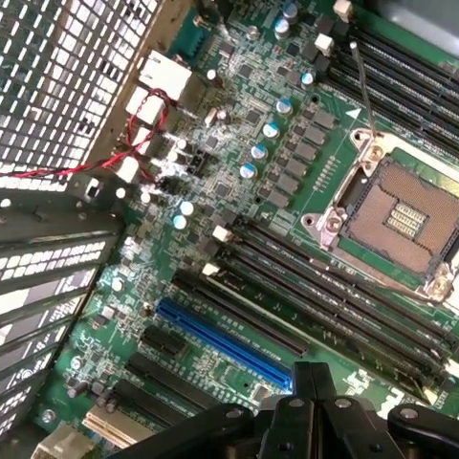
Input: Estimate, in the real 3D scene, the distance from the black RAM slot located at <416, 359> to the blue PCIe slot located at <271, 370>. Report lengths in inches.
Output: Roughly 3.3 in.
